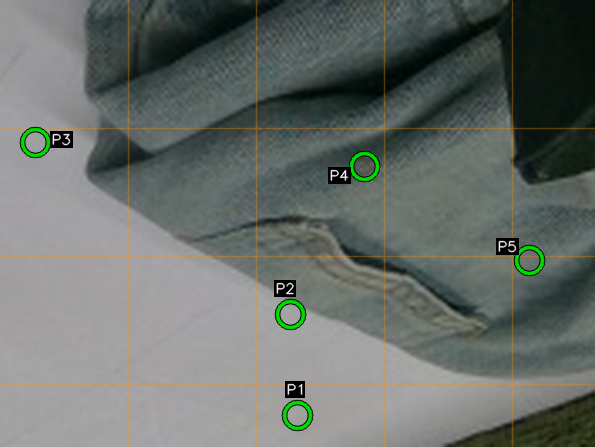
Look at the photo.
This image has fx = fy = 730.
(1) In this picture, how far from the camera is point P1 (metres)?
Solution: 0.371
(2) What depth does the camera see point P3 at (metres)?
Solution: 0.198
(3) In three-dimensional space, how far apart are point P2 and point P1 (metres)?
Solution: 0.100
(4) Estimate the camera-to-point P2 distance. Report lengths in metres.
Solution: 0.290
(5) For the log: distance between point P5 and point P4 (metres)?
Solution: 0.073
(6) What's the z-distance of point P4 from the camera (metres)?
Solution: 0.152
